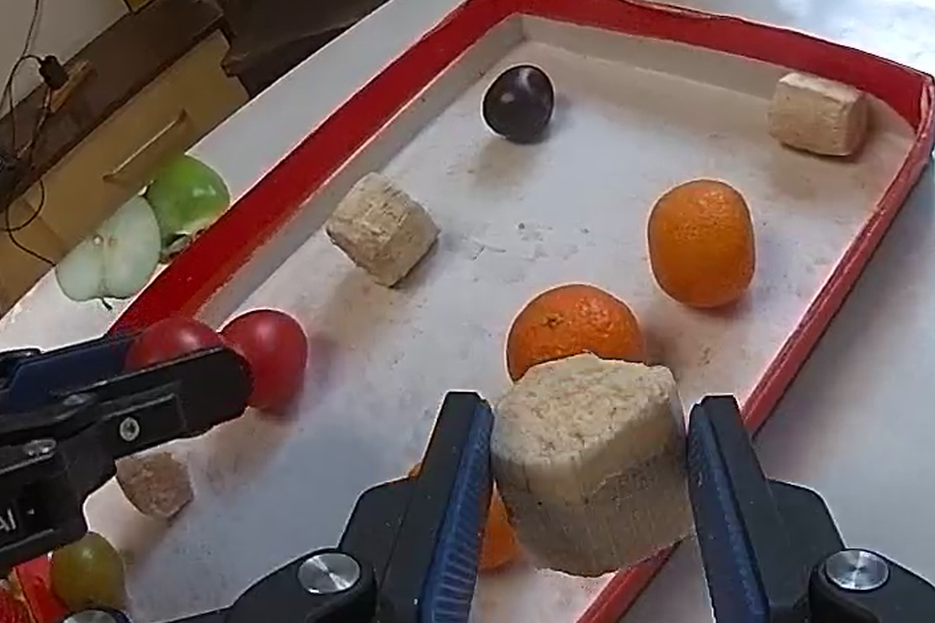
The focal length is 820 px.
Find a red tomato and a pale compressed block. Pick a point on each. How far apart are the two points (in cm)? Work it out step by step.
Red tomato: pixel (271, 344), depth ≈ 24.4 cm
Pale compressed block: pixel (375, 223), depth ≈ 26.1 cm
Gap across the image ≈ 4.9 cm
Depth gap = 26.1 - 24.4 = 1.7 cm
Straight-line distance = √(gap across the image² + depth gap²) = √(4.9² + 1.7²) = 5.2 cm
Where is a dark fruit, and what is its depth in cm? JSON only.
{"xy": [522, 98], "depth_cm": 30.1}
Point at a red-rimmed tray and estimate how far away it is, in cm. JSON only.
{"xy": [663, 92], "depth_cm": 31.0}
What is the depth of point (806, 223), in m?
0.25
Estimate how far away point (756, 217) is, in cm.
25.5
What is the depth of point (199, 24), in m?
1.65
